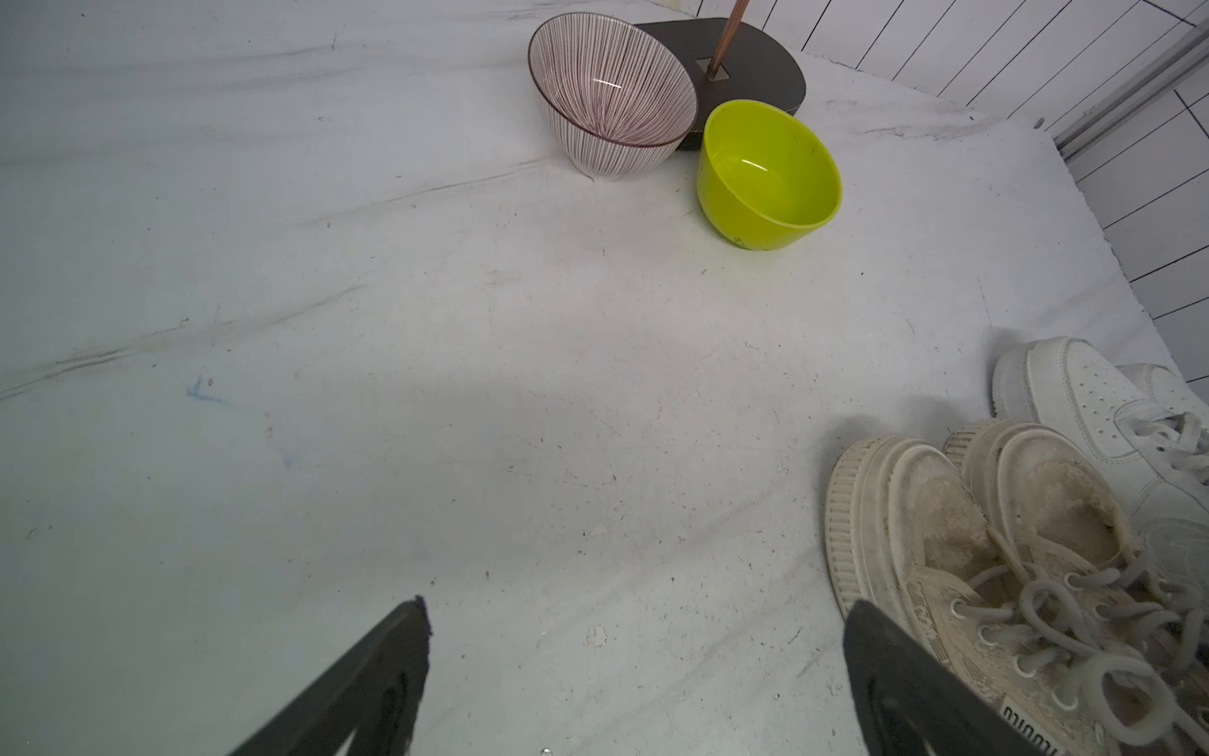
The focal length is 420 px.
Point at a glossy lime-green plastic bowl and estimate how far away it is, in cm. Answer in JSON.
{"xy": [769, 174], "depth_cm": 35.5}
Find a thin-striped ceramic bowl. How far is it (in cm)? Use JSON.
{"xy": [611, 92], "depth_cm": 31.9}
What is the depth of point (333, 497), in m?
0.196
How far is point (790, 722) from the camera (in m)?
0.220
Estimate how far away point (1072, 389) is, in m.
0.319
